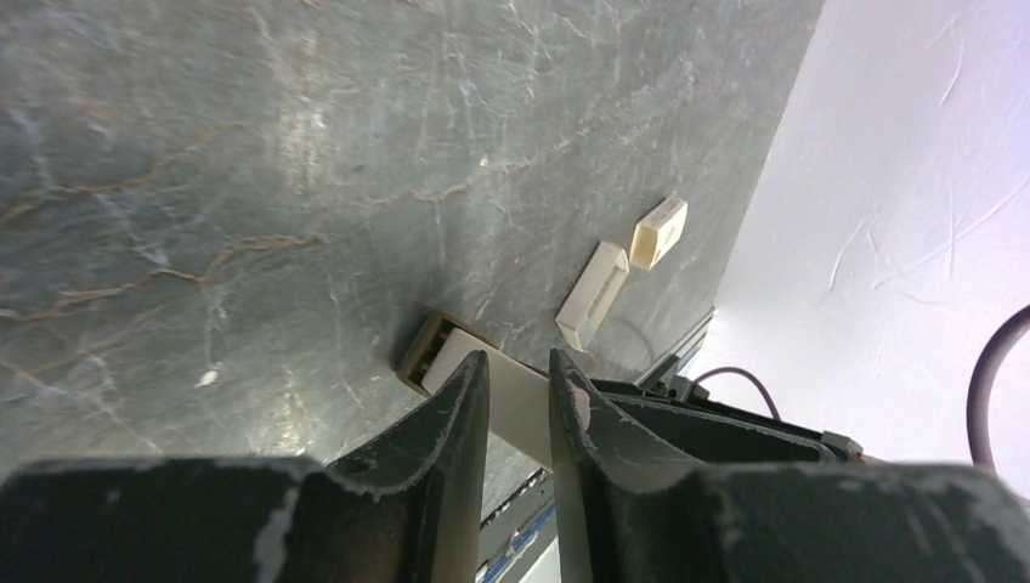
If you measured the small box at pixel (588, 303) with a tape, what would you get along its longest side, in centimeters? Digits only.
5.9
